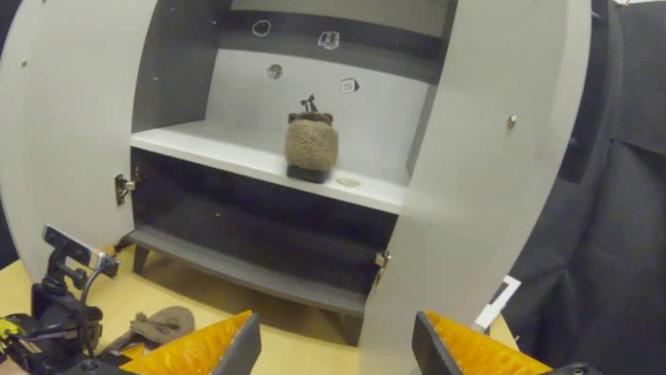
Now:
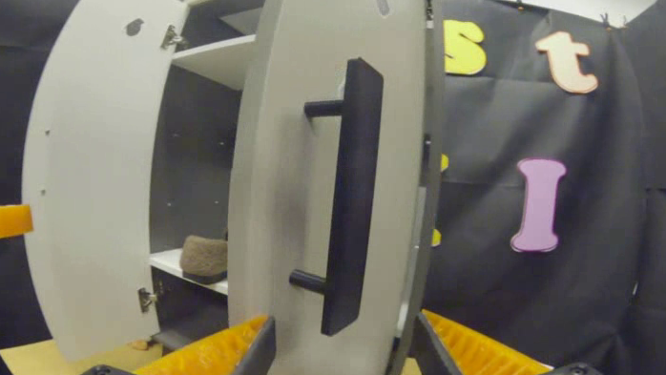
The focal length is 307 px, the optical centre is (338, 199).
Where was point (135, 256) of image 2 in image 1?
[116, 135]
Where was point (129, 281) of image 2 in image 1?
[106, 166]
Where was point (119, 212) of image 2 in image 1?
[106, 87]
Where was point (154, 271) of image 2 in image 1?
[134, 153]
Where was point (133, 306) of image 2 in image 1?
[108, 197]
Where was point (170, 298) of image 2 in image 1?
[146, 186]
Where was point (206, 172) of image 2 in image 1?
[195, 50]
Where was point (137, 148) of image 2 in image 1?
[136, 19]
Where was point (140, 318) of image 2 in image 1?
[115, 212]
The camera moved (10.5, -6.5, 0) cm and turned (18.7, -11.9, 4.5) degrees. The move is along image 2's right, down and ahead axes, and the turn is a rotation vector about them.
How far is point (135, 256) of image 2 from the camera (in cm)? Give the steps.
Match in image 1: (116, 135)
Lens distortion: too large to triangulate
Depth by eye ≈ 47.3 cm
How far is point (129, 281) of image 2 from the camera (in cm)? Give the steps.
Match in image 1: (106, 166)
Lens distortion: too large to triangulate
Depth by eye ≈ 45.7 cm
